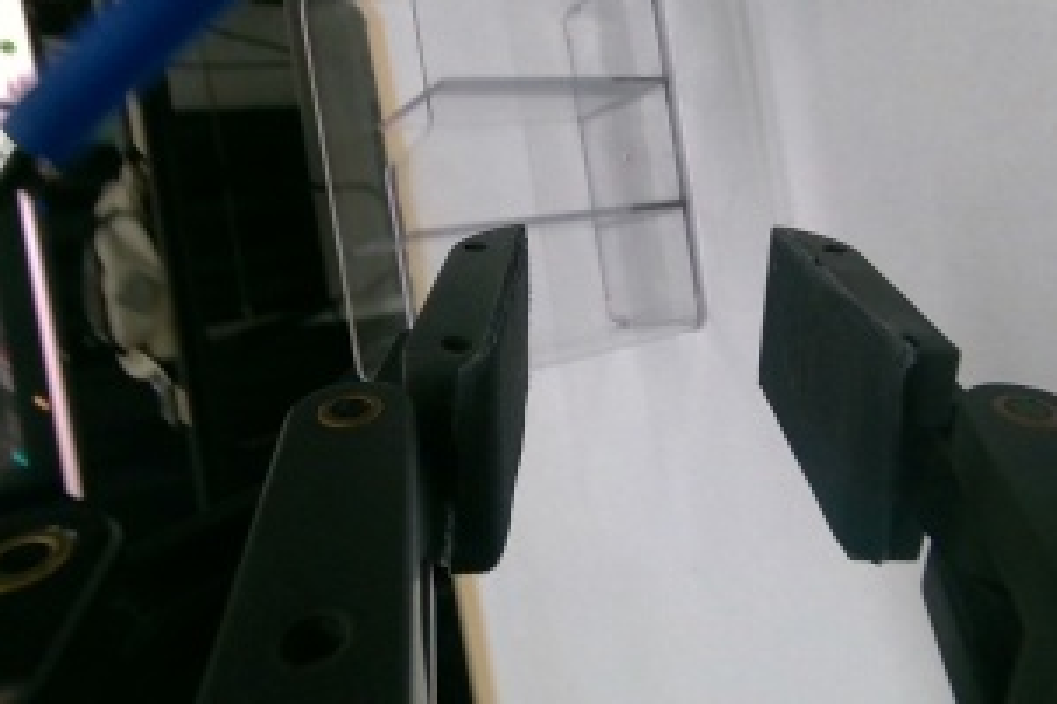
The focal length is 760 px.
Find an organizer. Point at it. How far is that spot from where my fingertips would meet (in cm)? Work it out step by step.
Where the fingertips would meet: pixel (666, 297), depth ≈ 11.2 cm
Organizer: pixel (488, 71), depth ≈ 21.7 cm
Forward = object depth − fingertip depth = 21.7 − 11.2 = 10.5 cm
Right of the fingertips ≈ -4.1 cm
Down from the fingertips ≈ -6.3 cm
Straight-line distance = √(forward² + right² + down²) = √(10.5² + (-4.1)² + (-6.3)²) = 12.9 cm
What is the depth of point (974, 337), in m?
0.18
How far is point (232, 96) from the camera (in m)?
1.92
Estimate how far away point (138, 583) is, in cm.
6.1
